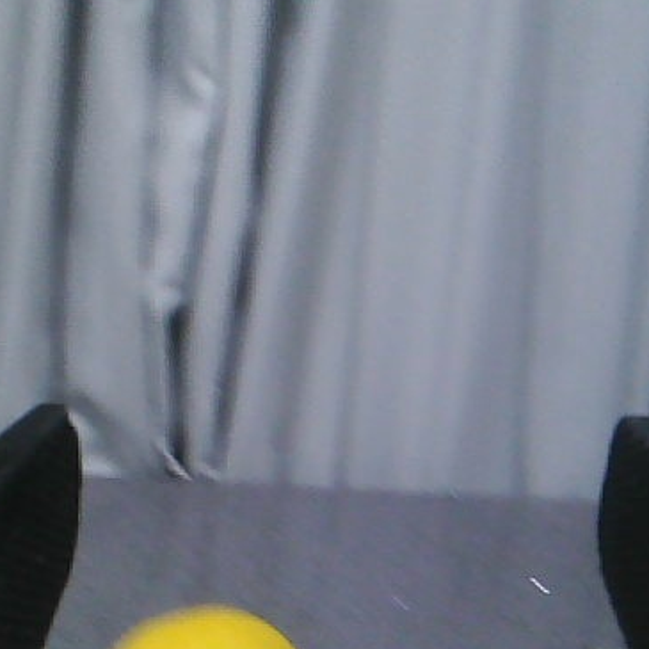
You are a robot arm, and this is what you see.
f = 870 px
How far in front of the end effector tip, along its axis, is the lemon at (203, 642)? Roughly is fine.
About 15 cm.
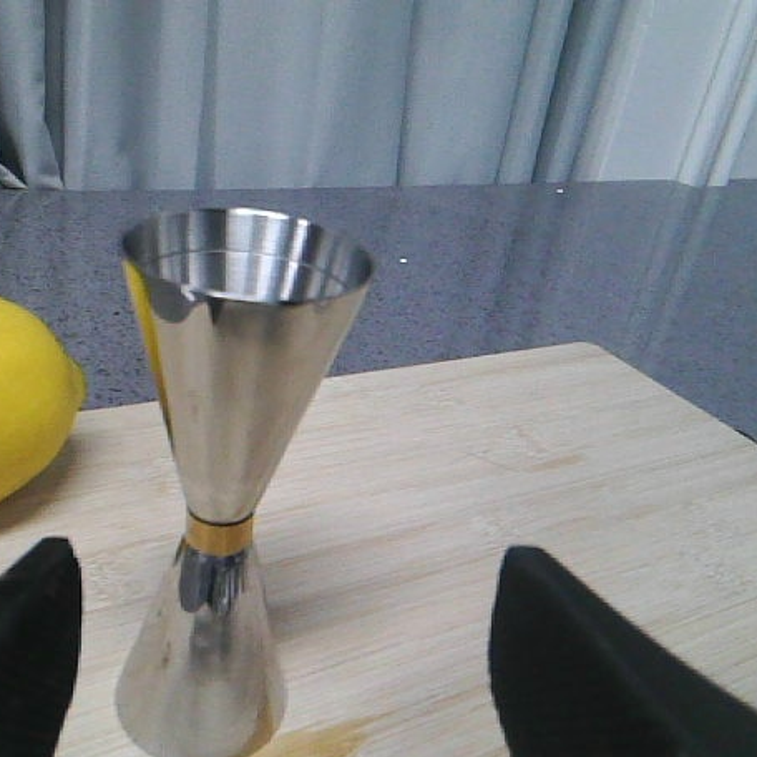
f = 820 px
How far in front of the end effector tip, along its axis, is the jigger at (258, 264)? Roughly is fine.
About 6 cm.
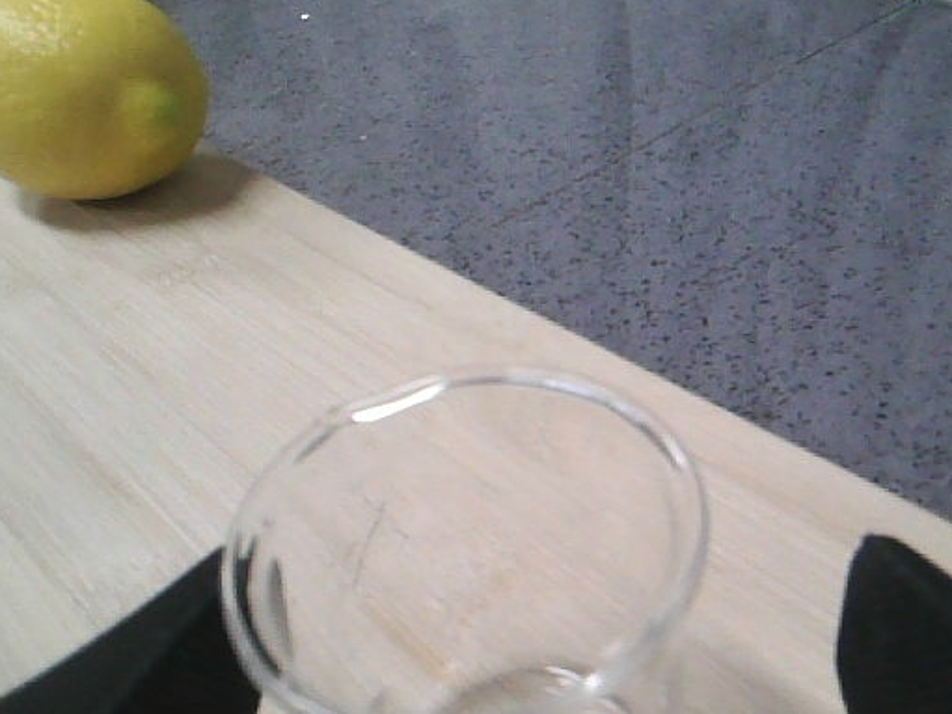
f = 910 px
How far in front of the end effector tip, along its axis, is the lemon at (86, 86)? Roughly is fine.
About 16 cm.
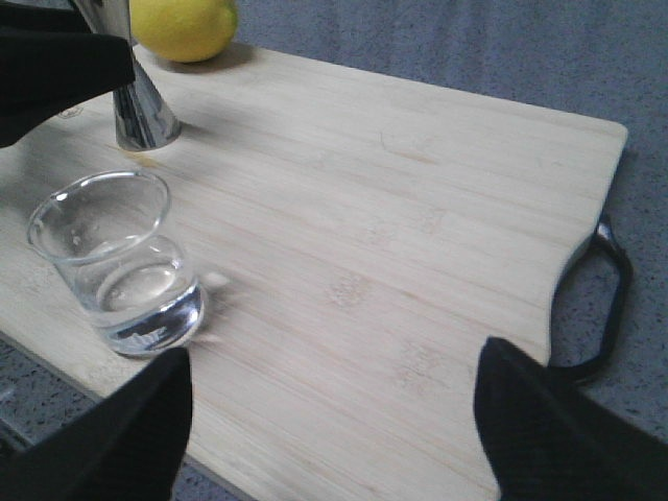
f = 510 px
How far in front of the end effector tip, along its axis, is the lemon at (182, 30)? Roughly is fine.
About 29 cm.
